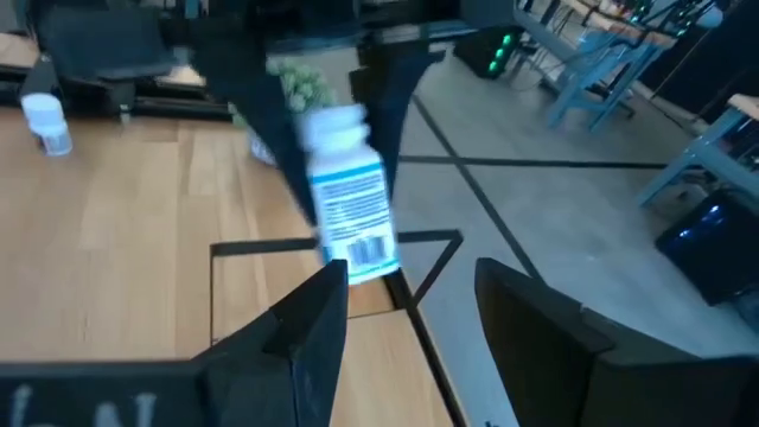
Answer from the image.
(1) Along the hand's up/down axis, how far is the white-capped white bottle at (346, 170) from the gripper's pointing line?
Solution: Up: 1.2 cm.
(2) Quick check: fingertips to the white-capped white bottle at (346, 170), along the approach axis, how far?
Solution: 7.5 cm.
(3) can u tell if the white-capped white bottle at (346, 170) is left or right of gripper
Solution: Left.
